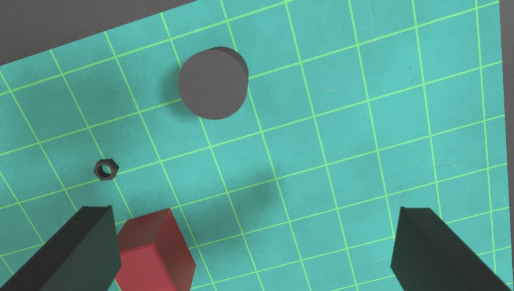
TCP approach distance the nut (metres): 0.073
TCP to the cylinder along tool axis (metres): 0.041
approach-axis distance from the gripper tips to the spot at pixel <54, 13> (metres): 0.076
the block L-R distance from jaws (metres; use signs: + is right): -0.045
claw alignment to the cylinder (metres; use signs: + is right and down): -0.015, -0.036
